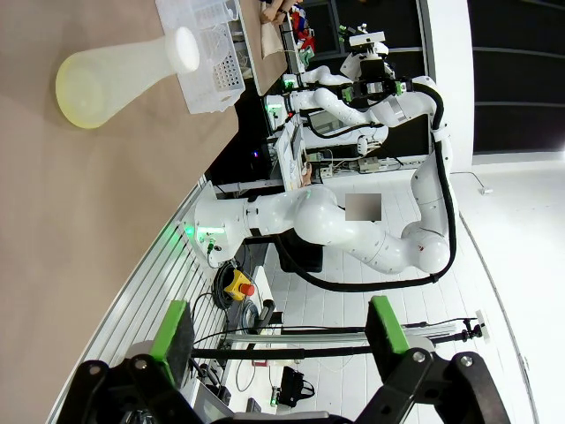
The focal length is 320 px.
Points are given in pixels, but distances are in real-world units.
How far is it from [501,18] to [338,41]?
2.750 m

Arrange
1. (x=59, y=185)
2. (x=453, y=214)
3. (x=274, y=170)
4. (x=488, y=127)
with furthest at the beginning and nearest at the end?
(x=488, y=127)
(x=274, y=170)
(x=453, y=214)
(x=59, y=185)

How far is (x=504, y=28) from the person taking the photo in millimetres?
3452

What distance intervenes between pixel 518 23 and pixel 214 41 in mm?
5430

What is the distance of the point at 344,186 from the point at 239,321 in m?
4.216

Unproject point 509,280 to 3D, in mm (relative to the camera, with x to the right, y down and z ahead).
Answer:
(2371, 648, 2677)

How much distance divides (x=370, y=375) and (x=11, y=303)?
2745 millimetres

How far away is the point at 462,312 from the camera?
2634 mm

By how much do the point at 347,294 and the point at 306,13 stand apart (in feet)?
12.865

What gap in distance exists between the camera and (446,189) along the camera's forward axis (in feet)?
2.410

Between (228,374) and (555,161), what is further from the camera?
(555,161)

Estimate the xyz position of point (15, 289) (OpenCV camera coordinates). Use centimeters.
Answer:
(-25.9, 6.9, 22.8)

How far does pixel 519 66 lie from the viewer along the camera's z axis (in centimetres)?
371.9

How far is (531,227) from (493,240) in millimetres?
655

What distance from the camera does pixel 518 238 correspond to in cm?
306.7

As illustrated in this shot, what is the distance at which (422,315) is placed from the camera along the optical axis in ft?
9.088

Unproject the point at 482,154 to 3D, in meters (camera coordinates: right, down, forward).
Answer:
(3.431, -1.091, 4.632)

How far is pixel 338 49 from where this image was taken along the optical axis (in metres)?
4.323

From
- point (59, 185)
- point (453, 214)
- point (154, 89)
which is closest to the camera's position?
point (59, 185)

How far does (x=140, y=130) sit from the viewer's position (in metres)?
0.467

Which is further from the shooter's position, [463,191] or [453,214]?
[463,191]

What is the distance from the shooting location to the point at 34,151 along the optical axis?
265mm

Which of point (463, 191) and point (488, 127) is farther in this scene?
point (488, 127)
